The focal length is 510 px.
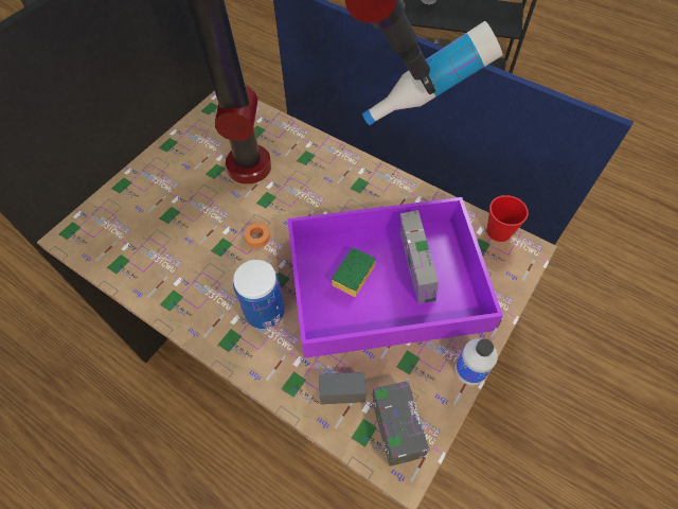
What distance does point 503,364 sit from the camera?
1.860 m

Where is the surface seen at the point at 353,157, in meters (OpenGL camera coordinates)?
(0.037, 0.253, -1.330)

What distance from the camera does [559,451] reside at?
5.578ft

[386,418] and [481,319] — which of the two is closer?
[386,418]

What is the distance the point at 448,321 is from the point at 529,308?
1110mm

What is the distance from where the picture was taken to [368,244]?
1.184 metres

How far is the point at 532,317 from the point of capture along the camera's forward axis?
1957mm

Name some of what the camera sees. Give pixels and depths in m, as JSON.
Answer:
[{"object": "jar", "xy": [259, 294], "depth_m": 0.952}, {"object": "sponge", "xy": [353, 271], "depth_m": 1.106}, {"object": "bottle", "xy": [442, 71], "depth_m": 1.022}]

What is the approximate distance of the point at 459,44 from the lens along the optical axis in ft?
3.313

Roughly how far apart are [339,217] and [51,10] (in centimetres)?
69.1

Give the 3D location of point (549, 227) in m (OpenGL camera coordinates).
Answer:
(0.640, 0.082, -1.551)

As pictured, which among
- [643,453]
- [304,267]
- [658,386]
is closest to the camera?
[304,267]

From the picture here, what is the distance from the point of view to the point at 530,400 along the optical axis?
179.0cm

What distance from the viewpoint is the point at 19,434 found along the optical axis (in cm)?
174.3

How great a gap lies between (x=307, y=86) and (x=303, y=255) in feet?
2.607

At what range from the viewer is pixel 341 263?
1117mm

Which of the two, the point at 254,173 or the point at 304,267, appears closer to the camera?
the point at 304,267

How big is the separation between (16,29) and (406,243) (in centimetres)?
85.1
